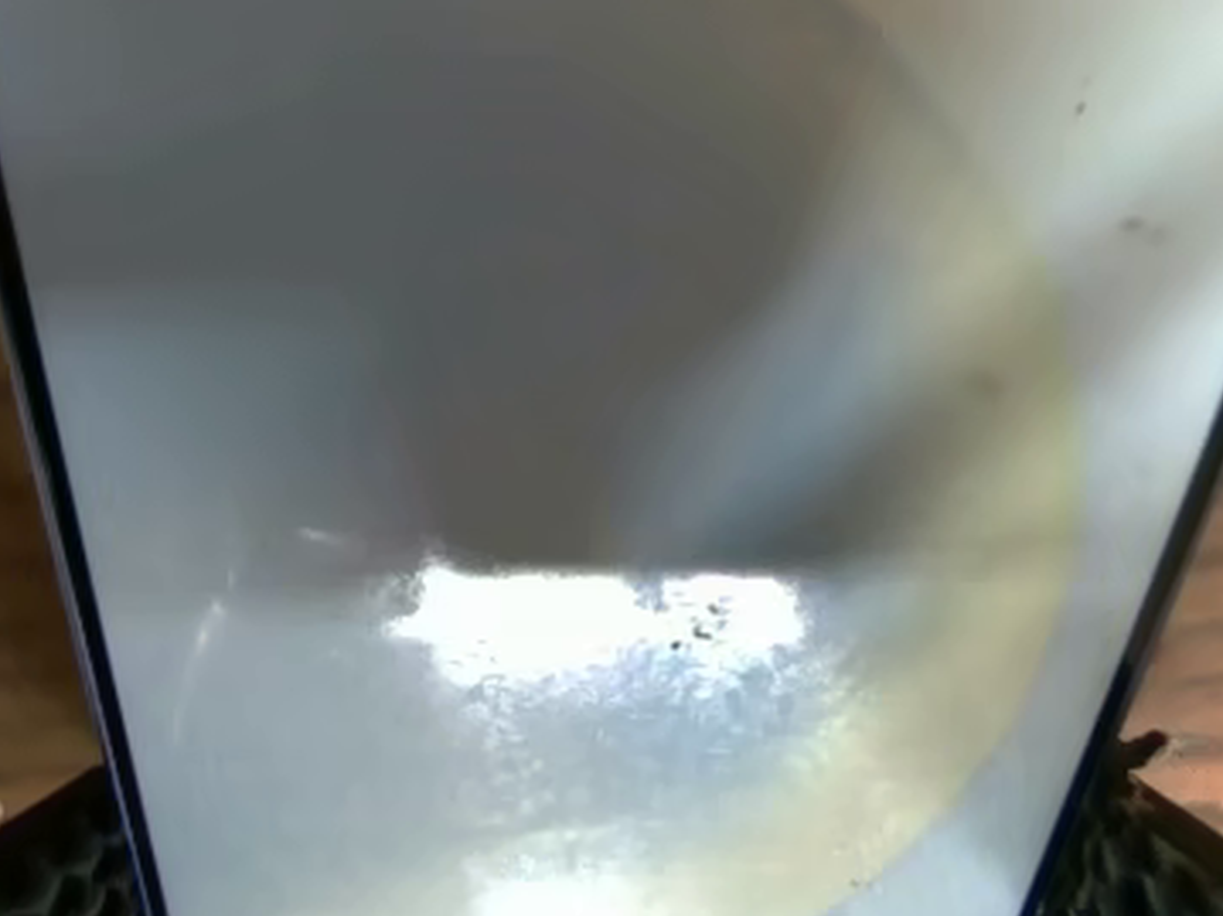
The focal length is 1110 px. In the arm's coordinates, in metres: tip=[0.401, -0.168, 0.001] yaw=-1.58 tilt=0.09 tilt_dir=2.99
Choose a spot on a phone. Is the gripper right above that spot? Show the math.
Phone: at (659, 199)
Going straight down, the gripper lands at: (547, 826)
Offset right in the picture ≈ 0.006 m
Offset up in the picture ≈ 0.056 m
Picture right, in the arm's axes = (cos(yaw), sin(yaw)) = (cos(-1.58), sin(-1.58)) = (-0.009, -1.000)
Picture up, in the arm's axes = (-sin(yaw), cos(yaw)) = (1.000, -0.009)
Move = offset right * picture right + offset up * picture up = 0.006 * (-0.009, -1.000) + 0.056 * (1.000, -0.009) = (0.056, -0.007) m
Goal = tip + move = (0.401, -0.168) + (0.056, -0.007) = (0.457, -0.175) m
Distance to move = sqrt(0.056^2 + (-0.007)^2) = 0.056 m
Lined up (within 0.02 m)? 0.056 >= 0.02, so no
